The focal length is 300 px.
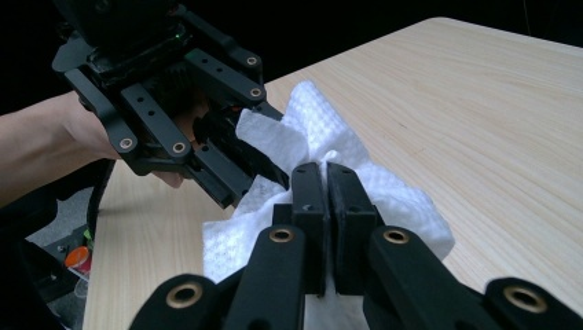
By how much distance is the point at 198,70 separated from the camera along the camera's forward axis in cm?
15.2

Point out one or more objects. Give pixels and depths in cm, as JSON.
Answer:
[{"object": "white wipe", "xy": [310, 129], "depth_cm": 12.4}]

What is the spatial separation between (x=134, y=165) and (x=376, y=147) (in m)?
0.24

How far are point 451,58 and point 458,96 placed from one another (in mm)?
101

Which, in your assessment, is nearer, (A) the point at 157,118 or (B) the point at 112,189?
(A) the point at 157,118

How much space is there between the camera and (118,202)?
333mm

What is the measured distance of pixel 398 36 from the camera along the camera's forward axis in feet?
1.64

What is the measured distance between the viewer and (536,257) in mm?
197

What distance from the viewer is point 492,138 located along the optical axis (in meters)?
0.28

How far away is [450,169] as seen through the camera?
0.878ft

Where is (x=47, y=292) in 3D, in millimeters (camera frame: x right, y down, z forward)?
(-819, 426, 999)

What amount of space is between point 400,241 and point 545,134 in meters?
0.30

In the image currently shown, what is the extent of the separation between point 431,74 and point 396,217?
0.36m

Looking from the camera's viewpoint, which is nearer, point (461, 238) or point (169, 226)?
point (461, 238)

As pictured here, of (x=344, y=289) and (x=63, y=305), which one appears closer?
(x=344, y=289)

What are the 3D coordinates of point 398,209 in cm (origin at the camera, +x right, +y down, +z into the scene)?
(3.5, 1.4, 9.7)

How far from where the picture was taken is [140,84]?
141 mm

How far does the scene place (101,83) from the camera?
0.14 metres
